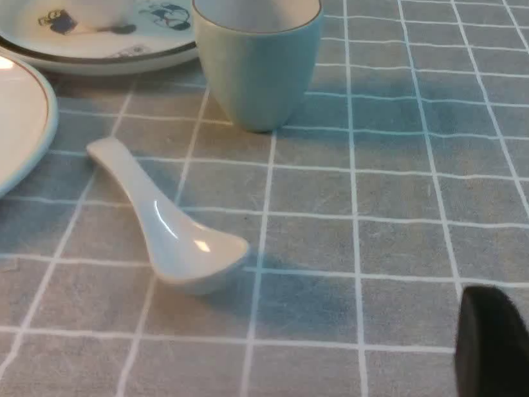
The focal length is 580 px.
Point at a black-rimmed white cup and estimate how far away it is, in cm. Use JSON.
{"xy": [257, 12], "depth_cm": 36.5}
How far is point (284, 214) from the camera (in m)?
0.32
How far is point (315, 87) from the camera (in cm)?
41.3
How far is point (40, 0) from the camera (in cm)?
45.5
